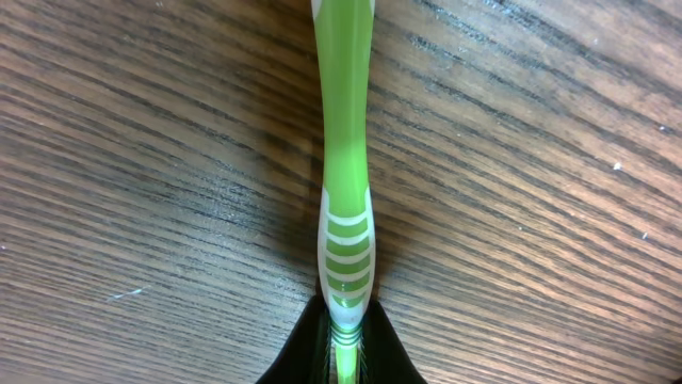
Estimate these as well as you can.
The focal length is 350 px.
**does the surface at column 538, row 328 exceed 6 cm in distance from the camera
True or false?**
True.

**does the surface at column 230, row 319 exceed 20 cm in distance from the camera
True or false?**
False.

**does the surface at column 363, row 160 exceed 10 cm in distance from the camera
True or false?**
False.

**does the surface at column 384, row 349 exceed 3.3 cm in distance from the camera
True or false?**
True.

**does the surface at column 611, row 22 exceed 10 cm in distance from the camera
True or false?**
False.

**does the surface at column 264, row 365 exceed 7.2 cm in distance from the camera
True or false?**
True.

